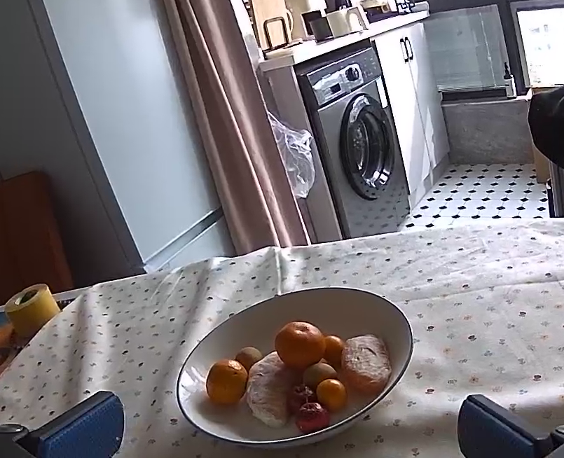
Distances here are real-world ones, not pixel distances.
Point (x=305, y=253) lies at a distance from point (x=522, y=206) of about 1.89 metres.
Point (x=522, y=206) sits 2.25 metres from the camera.
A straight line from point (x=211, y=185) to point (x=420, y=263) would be 0.98 metres long.
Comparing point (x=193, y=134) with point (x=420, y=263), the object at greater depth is point (x=193, y=134).
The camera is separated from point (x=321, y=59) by 1.94 metres.
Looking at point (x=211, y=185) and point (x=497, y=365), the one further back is point (x=211, y=185).
